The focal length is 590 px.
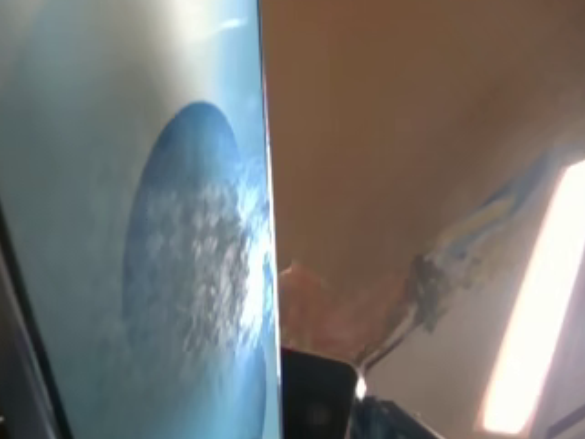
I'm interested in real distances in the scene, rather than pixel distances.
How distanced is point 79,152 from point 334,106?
2.800 feet

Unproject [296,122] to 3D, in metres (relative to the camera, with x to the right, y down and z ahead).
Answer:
(0.002, -0.146, 0.903)

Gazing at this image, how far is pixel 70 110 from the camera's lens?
2.41 inches

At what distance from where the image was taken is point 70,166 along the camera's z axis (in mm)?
62

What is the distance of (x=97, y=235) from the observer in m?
0.069

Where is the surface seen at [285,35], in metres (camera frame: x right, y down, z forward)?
(-0.013, -0.263, 0.848)

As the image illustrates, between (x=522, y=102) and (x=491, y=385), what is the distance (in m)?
1.268

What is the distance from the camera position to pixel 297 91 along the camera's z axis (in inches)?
34.76

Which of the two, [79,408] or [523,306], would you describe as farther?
[523,306]

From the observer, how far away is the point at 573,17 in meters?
0.879

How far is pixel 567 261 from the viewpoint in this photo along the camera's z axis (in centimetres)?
209.2

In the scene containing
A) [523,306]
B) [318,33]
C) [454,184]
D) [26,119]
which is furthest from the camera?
[523,306]

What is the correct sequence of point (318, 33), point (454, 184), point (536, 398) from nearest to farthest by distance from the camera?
1. point (318, 33)
2. point (454, 184)
3. point (536, 398)

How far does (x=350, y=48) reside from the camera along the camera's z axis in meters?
0.863

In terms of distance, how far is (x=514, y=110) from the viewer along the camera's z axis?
3.048ft

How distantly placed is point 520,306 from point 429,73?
1.374 m

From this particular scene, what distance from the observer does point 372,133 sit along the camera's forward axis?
92.2 centimetres

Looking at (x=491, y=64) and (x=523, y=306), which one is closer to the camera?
(x=491, y=64)

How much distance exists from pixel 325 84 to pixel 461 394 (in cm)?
216.0

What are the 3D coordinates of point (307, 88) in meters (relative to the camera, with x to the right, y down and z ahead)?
(0.018, -0.193, 0.882)

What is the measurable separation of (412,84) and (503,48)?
13.3cm

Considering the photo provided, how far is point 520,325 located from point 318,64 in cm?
145.2
